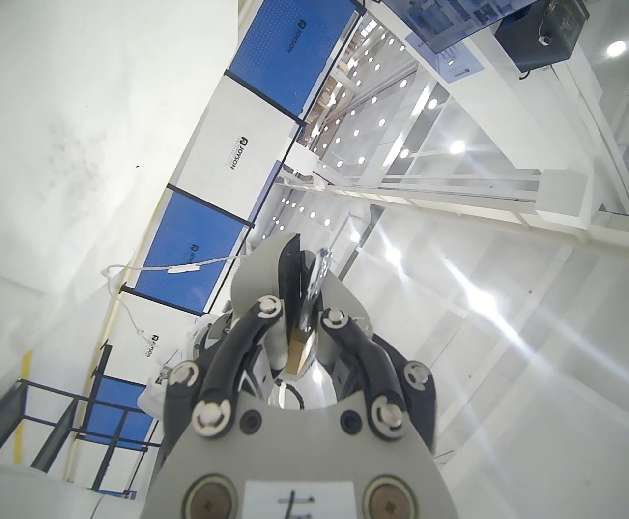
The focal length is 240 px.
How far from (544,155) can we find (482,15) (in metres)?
2.29

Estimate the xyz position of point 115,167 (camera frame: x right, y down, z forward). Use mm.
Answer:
(-239, -115, 283)

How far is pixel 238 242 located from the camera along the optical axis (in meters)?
3.10

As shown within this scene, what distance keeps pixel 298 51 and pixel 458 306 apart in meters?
5.67

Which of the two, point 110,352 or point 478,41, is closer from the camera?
point 478,41

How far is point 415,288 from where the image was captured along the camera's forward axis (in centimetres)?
626.8

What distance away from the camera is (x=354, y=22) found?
98.73 inches

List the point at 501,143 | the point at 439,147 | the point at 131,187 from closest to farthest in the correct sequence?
the point at 131,187 → the point at 501,143 → the point at 439,147

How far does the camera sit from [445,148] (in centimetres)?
619.2

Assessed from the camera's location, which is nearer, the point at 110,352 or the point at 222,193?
the point at 222,193

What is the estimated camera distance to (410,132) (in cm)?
723.3

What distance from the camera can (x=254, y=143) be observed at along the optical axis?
9.110 ft

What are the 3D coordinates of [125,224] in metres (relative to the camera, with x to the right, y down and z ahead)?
(-0.324, -0.063, 0.411)

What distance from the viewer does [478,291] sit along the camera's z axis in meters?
4.98

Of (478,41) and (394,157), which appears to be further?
(394,157)

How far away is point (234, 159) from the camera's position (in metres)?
2.79

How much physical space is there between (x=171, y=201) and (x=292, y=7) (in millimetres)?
2536

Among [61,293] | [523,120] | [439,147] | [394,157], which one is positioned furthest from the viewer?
[394,157]

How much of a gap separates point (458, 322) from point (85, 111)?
6418mm

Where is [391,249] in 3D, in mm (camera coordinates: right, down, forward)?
(2637, -298, 7209)

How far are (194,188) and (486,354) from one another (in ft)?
19.64

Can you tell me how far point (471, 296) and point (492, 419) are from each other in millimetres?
2396

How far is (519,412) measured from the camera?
3.77 meters
